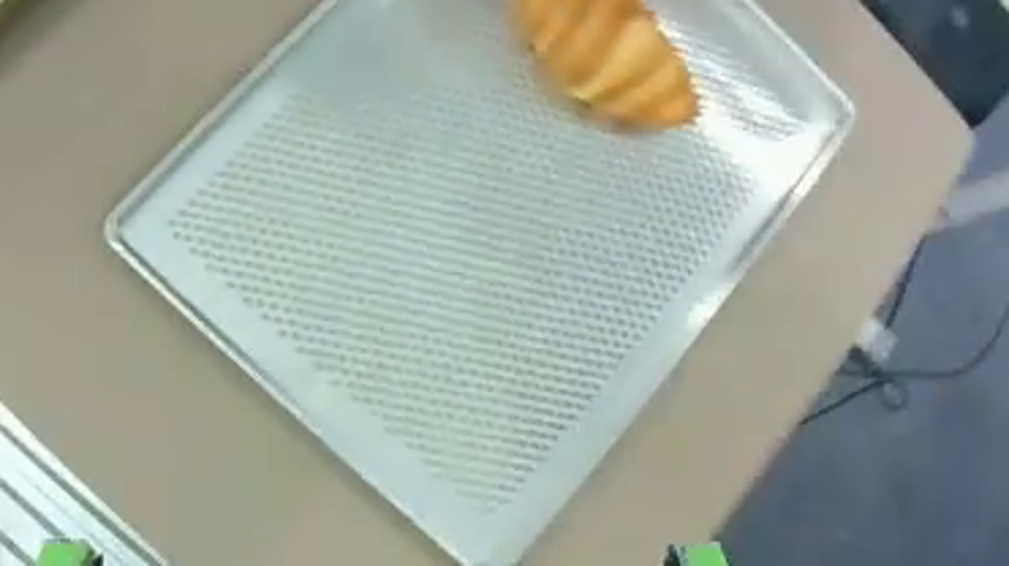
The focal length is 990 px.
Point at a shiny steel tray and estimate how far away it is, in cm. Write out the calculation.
Pixel: (458, 273)
Opposite edges: (313, 11), (679, 360)
Apparent span = sqrt((679 - 313)^2 + (360 - 11)^2) = 506 px
Actual span: about 31.2 cm
Distance from the camera = focal length * actual span / apparent span = 990 * 31.2 / 506 = 61.0 cm
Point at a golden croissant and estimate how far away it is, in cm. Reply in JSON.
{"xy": [591, 36], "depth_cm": 57.0}
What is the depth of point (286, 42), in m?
0.582
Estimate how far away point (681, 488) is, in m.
0.590
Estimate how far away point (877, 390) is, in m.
1.590
